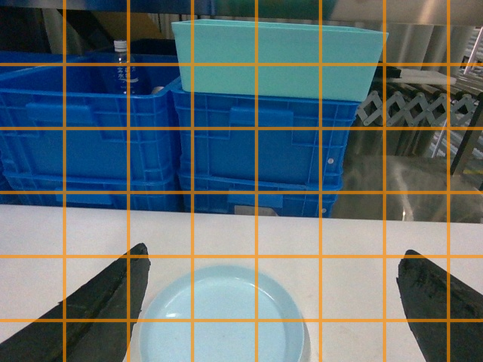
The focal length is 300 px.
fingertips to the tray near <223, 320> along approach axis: 16 cm
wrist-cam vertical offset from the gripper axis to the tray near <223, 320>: down: 26 cm
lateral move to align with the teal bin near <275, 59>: right: 3 cm
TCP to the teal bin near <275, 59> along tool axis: 42 cm
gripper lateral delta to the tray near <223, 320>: left: 4 cm
